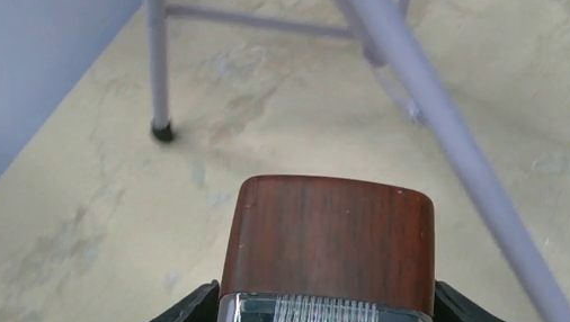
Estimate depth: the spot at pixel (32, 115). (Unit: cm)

62.0 centimeters

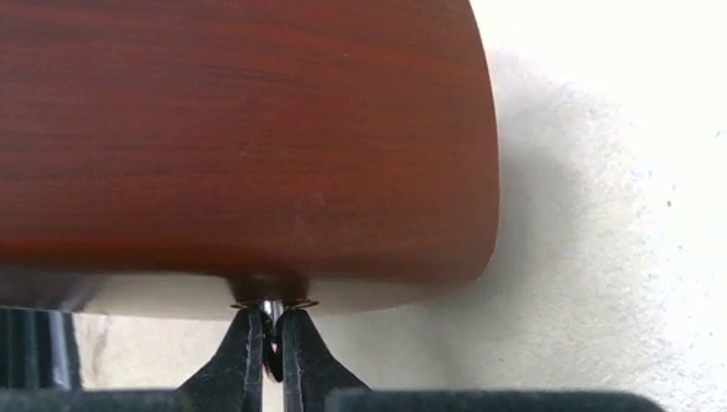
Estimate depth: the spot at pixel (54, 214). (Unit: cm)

9.5 centimeters

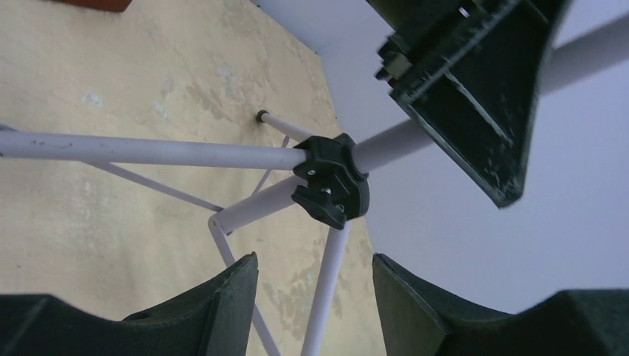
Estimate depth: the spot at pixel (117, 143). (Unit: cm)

15.7 centimeters

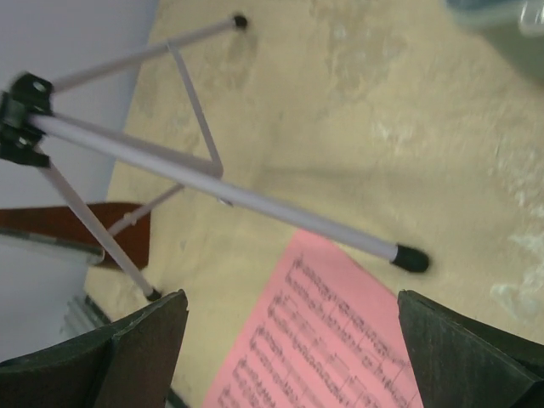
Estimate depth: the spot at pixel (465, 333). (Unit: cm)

8.7 centimeters

